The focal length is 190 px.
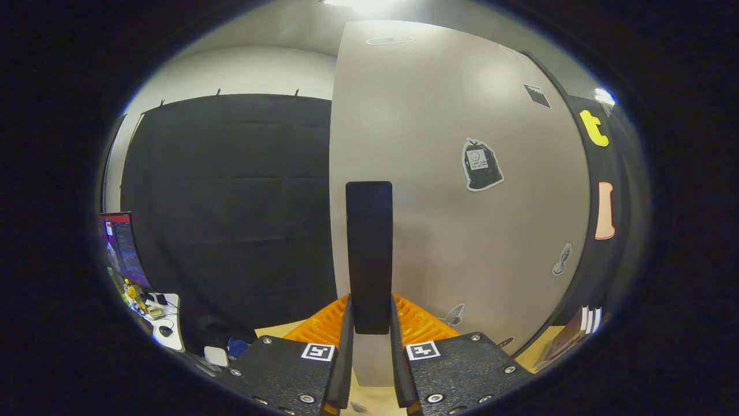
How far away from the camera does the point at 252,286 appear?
0.81 meters

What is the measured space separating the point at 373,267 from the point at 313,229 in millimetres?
1013

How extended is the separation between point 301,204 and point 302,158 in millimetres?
315

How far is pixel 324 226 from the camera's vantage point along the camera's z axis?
111.4cm

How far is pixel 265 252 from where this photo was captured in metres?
0.88

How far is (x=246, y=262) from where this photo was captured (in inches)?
31.64

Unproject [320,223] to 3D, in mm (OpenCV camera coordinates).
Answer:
(-320, 57, 1099)

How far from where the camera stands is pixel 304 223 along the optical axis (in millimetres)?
1032

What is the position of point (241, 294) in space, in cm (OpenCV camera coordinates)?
(-73.1, 49.9, 75.7)

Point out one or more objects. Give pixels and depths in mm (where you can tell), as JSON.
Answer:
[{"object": "black handle", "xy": [369, 253], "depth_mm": 119}, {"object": "cabinet door", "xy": [462, 219]}, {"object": "monitor", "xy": [123, 248]}]

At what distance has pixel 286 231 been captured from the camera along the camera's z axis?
3.154 ft

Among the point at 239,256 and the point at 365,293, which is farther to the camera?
the point at 239,256

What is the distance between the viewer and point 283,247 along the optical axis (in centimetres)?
94.7

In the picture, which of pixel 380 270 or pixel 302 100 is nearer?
pixel 380 270

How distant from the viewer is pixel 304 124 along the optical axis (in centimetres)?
100.7

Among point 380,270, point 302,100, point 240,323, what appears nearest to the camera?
point 380,270

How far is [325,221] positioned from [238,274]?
639 millimetres

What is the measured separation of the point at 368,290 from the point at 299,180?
40.32 inches
